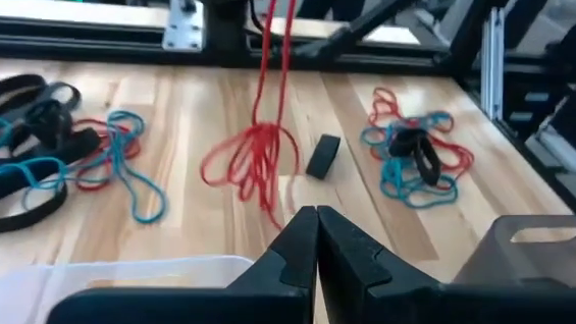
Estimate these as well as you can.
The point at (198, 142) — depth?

35.0 centimeters.

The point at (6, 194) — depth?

25.5 centimeters.

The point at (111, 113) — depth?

34.6 centimeters.

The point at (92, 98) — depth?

37.5 centimeters.

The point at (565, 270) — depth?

27.4 centimeters.

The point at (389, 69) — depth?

50.5 centimeters.

